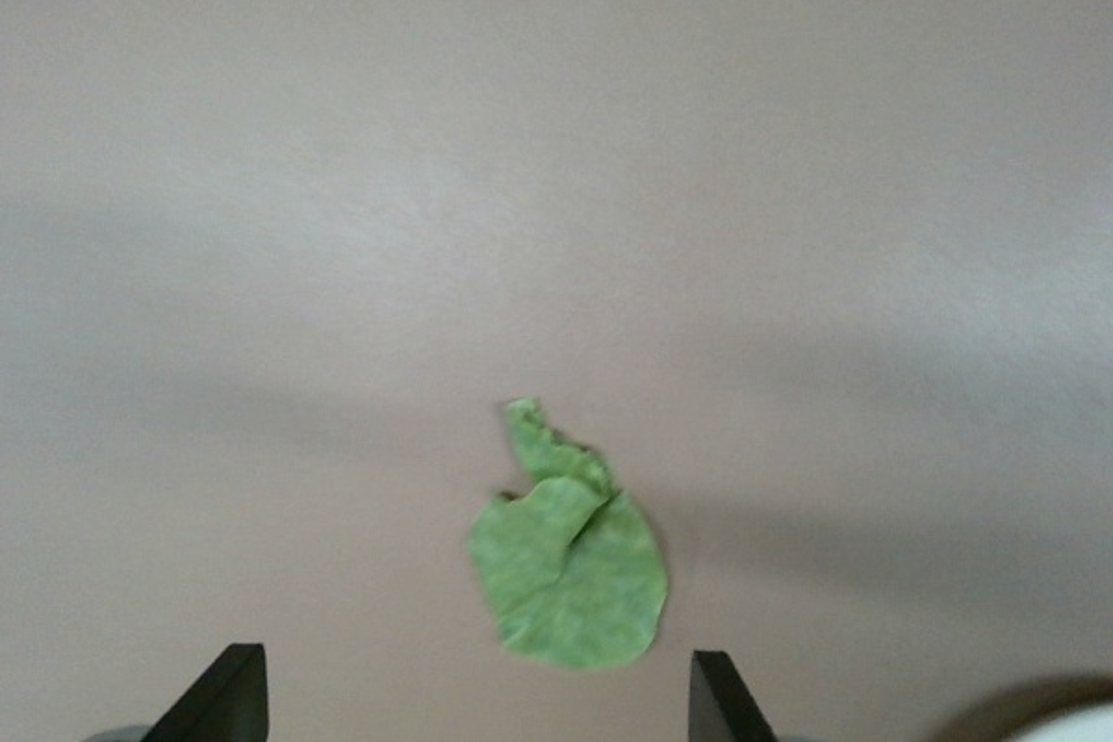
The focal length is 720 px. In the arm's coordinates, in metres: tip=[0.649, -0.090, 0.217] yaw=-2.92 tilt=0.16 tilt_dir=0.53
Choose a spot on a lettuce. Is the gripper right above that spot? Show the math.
Lettuce: at (566, 559)
Where the gripper would land: (565, 481)
Error right in the picture: about -0.002 m
Error up in the picture: about -0.046 m
Picture right, in the arm's axes = (cos(yaw), sin(yaw)) = (cos(-2.92), sin(-2.92)) = (-0.976, -0.220)
Picture up, in the arm's axes = (-sin(yaw), cos(yaw)) = (0.220, -0.976)
Move = error right * picture right + error up * picture up = -0.002 * (-0.976, -0.220) + (-0.046) * (0.220, -0.976) = (-0.008, 0.045) m
New position = tip + move = (0.649, -0.090) + (-0.008, 0.045) = (0.641, -0.045) m
Length of the move = sqrt((-0.008)^2 + 0.045^2) = 0.046 m
Lined up (within 0.02 m)? 0.046 >= 0.02, so no
